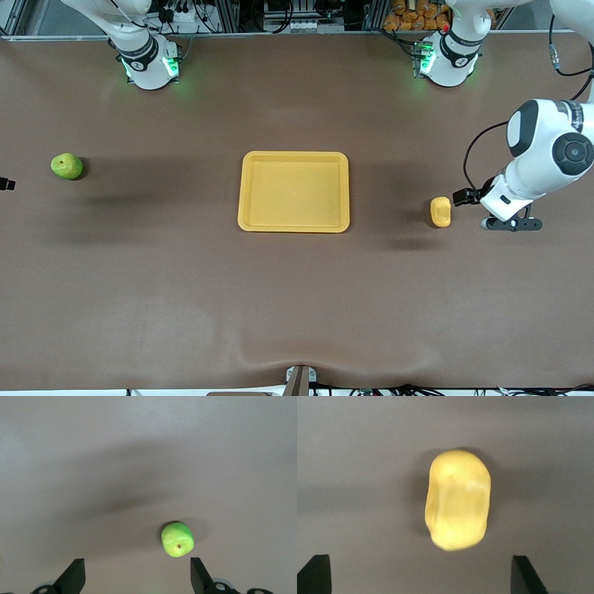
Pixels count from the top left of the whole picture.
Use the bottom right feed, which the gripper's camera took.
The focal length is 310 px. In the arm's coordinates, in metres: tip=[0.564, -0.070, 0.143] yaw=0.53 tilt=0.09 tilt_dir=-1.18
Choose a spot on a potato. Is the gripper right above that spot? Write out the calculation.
Potato: at (458, 500)
Where the gripper would land: (429, 516)
Offset right in the picture ≈ 0.023 m
Offset up in the picture ≈ 0.016 m
Picture right, in the arm's axes = (cos(yaw), sin(yaw)) = (cos(0.53), sin(0.53)) = (0.863, 0.506)
Picture up, in the arm's axes = (-sin(yaw), cos(yaw)) = (-0.506, 0.863)
Move = offset right * picture right + offset up * picture up = 0.023 * (0.863, 0.506) + 0.016 * (-0.506, 0.863) = (0.012, 0.025) m
Goal = tip + move = (0.564, -0.070) + (0.012, 0.025) = (0.576, -0.045) m
Length of the move = sqrt(0.012^2 + 0.025^2) = 0.028 m
Lined up (within 0.02 m)? 0.028 >= 0.02, so no
